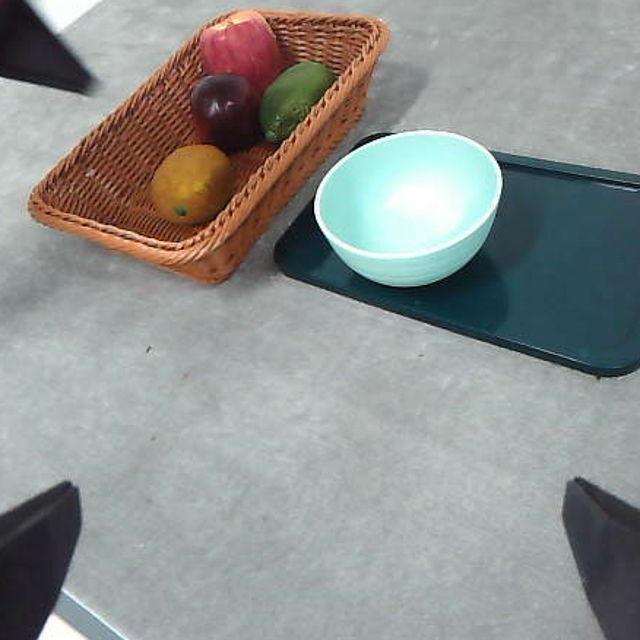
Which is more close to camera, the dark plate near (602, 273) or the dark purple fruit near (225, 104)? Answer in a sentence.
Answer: Of the dark plate near (602, 273) and the dark purple fruit near (225, 104), the one in front from the camera's view is the dark plate.
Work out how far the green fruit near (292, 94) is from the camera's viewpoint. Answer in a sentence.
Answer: The camera sees the green fruit near (292, 94) at a depth of 52.3 cm.
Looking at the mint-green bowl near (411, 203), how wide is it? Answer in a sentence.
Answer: The breadth of the mint-green bowl near (411, 203) is about 11.8 cm.
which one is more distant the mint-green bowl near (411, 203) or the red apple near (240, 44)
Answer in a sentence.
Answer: Of the two, the mint-green bowl near (411, 203) and the red apple near (240, 44), the farther is the red apple.
